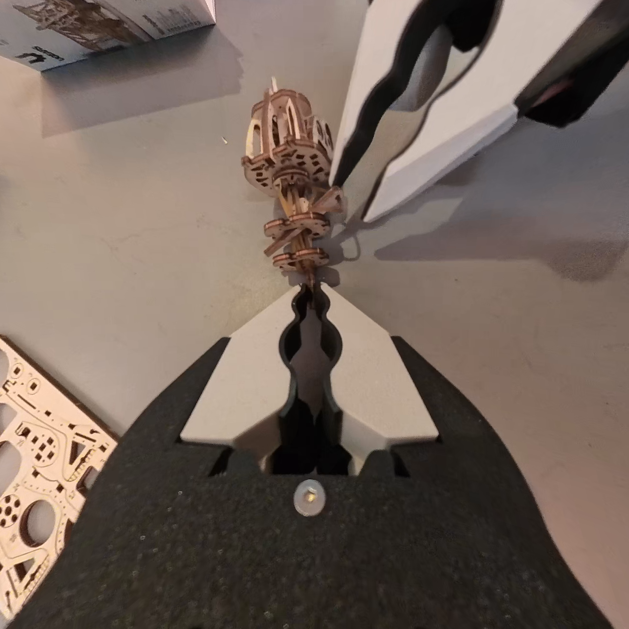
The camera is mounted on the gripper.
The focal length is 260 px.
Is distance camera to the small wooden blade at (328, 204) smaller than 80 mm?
no
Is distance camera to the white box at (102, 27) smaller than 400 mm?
yes
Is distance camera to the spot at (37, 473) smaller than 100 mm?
no
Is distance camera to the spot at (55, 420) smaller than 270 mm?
yes
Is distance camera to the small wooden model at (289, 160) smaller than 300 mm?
yes
